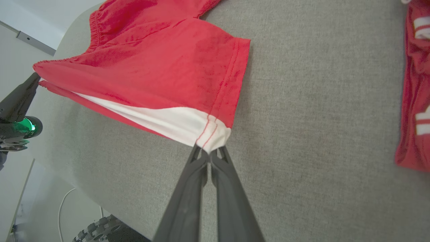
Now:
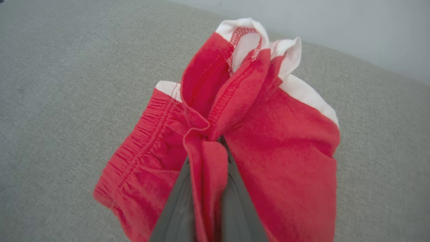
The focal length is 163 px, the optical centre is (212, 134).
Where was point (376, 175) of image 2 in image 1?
[294, 16]
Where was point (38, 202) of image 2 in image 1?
[101, 122]
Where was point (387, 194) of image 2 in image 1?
[305, 25]
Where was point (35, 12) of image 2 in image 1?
[72, 36]
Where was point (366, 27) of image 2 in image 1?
out of view
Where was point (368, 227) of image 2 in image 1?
[286, 53]
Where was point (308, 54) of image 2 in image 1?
out of view
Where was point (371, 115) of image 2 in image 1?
out of view
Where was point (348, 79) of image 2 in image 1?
out of view
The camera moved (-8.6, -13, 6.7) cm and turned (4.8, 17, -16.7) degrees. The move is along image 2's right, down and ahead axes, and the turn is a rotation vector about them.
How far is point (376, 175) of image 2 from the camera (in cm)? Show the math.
Same point in image 1: (294, 16)
Lens distortion: too large to triangulate
Depth by eye ≈ 14.4 cm
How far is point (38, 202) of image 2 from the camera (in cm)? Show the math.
Same point in image 1: (101, 122)
Lens distortion: too large to triangulate
Depth by eye ≈ 15.0 cm
